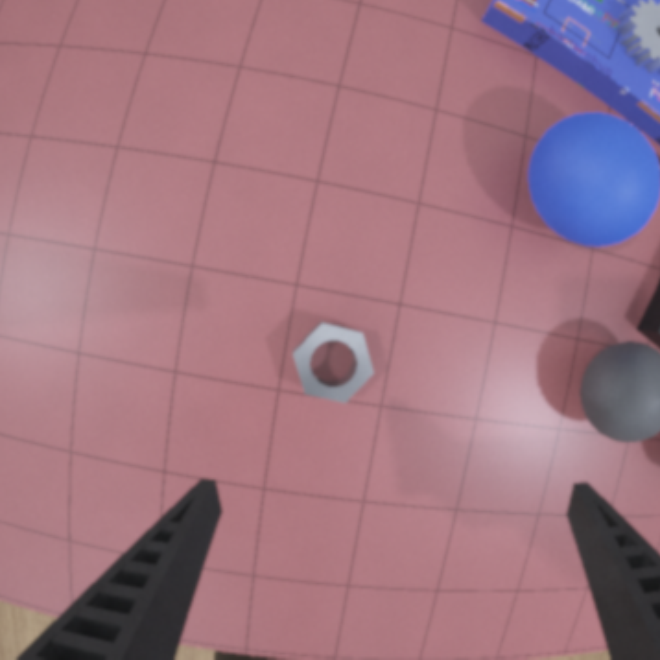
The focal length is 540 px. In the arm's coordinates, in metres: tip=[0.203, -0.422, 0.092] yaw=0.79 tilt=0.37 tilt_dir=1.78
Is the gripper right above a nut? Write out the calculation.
Nut: at (347, 380)
Where the gripper would land: (338, 400)
Error right in the image ~ 0.002 m
Error up in the image ~ 0.012 m
Image right, in the arm's axes = (cos(yaw), sin(yaw)) = (cos(0.79), sin(0.79)) = (0.704, 0.710)
Image up, in the arm's axes = (-sin(yaw), cos(yaw)) = (-0.710, 0.704)
Move = error right * image right + error up * image up = 0.002 * (0.704, 0.710) + 0.012 * (-0.710, 0.704) = (-0.007, 0.010) m
New position = tip + move = (0.203, -0.422) + (-0.007, 0.010) = (0.196, -0.412) m
Length of the move = sqrt((-0.007)**2 + 0.010**2) = 0.012 m
Lined up (within 0.02 m)? 0.012 < 0.02, so yes
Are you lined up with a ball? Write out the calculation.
Ball: at (629, 391)
Where the gripper would land: (338, 400)
Error right in the image ~ 0.129 m
Error up in the image ~ 0.007 m
Image right, in the arm's axes = (cos(yaw), sin(yaw)) = (cos(0.79), sin(0.79)) = (0.704, 0.710)
Image up, in the arm's axes = (-sin(yaw), cos(yaw)) = (-0.710, 0.704)
Move = error right * image right + error up * image up = 0.129 * (0.704, 0.710) + 0.007 * (-0.710, 0.704) = (0.086, 0.097) m
New position = tip + move = (0.203, -0.422) + (0.086, 0.097) = (0.289, -0.325) m
Length of the move = sqrt(0.086**2 + 0.097**2) = 0.130 m
Lined up (within 0.02 m)? 0.130 >= 0.02, so no
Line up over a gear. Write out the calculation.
Gear: at (653, 35)
Where the gripper would land: (338, 400)
Error right in the image ~ 0.158 m
Error up in the image ~ 0.193 m
Image right, in the arm's axes = (cos(yaw), sin(yaw)) = (cos(0.79), sin(0.79)) = (0.704, 0.710)
Image up, in the arm's axes = (-sin(yaw), cos(yaw)) = (-0.710, 0.704)
Move = error right * image right + error up * image up = 0.158 * (0.704, 0.710) + 0.193 * (-0.710, 0.704) = (-0.026, 0.248) m
New position = tip + move = (0.203, -0.422) + (-0.026, 0.248) = (0.177, -0.174) m
Length of the move = sqrt((-0.026)**2 + 0.248**2) = 0.249 m
Lined up before the move (within 0.02 m)? 0.249 >= 0.02, so no
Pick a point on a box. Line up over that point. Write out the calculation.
Box: at (616, 76)
Where the gripper would land: (338, 400)
Error right in the image ~ 0.141 m
Error up in the image ~ 0.169 m
Image right, in the arm's axes = (cos(yaw), sin(yaw)) = (cos(0.79), sin(0.79)) = (0.704, 0.710)
Image up, in the arm's axes = (-sin(yaw), cos(yaw)) = (-0.710, 0.704)
Move = error right * image right + error up * image up = 0.141 * (0.704, 0.710) + 0.169 * (-0.710, 0.704) = (-0.021, 0.219) m
New position = tip + move = (0.203, -0.422) + (-0.021, 0.219) = (0.182, -0.203) m
Length of the move = sqrt((-0.021)**2 + 0.219**2) = 0.220 m
Lined up before the move (within 0.02 m)? 0.220 >= 0.02, so no
